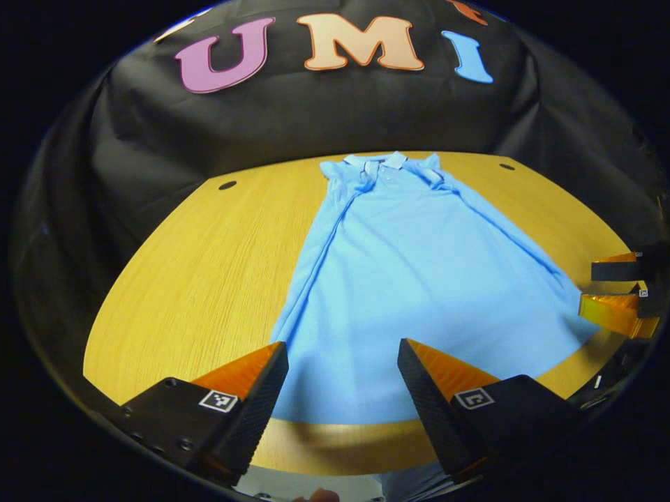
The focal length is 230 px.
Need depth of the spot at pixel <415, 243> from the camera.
25.5 centimeters

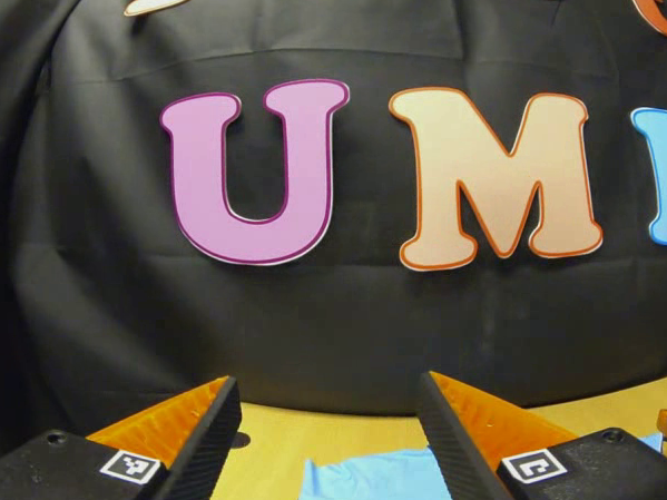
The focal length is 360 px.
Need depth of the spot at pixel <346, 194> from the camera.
49.8 centimeters

